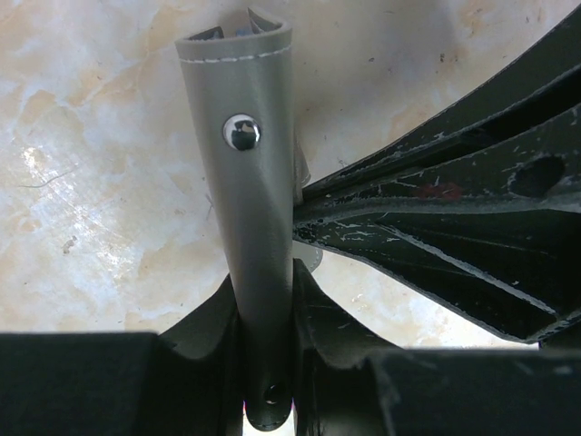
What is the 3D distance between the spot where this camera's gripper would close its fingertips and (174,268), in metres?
0.044

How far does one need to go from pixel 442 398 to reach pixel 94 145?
0.140m

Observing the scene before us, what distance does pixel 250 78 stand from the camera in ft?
0.217

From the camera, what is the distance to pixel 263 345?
0.315 feet

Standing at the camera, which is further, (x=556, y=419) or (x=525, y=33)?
(x=525, y=33)

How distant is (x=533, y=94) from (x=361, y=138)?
0.080m

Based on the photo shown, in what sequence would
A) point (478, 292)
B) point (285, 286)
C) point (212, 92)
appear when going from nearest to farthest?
point (212, 92) → point (285, 286) → point (478, 292)

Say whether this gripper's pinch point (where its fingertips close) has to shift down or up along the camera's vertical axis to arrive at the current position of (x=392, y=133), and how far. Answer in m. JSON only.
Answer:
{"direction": "up", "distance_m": 0.053}

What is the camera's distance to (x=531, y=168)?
0.074 metres

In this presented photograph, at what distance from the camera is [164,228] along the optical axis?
0.509 ft

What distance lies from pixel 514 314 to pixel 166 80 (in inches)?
5.22

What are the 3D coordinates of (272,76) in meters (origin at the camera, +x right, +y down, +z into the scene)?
(-0.003, -0.024, 0.067)

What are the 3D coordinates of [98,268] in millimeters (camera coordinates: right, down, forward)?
(-79, 21, 156)

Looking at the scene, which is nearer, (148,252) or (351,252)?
(351,252)

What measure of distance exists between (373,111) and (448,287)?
0.073 m

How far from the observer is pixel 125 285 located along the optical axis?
0.162m

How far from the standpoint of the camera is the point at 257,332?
94mm

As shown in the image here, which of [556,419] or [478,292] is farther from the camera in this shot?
[478,292]

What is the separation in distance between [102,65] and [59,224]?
62mm

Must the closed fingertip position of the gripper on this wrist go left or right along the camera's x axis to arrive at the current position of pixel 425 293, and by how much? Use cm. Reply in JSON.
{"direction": "right", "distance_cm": 4.9}

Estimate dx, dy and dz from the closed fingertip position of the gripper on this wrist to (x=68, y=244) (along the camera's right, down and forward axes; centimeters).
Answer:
(-8.0, -0.9, 0.0)

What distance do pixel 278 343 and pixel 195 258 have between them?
7.7 cm

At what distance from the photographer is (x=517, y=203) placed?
7.4 cm

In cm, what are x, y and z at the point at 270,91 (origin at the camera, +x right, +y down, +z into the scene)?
(-0.4, -2.2, 6.8)

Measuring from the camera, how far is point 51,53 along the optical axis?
12.3 centimetres

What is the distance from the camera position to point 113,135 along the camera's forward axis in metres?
0.137

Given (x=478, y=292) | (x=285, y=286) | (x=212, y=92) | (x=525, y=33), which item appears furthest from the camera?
(x=525, y=33)
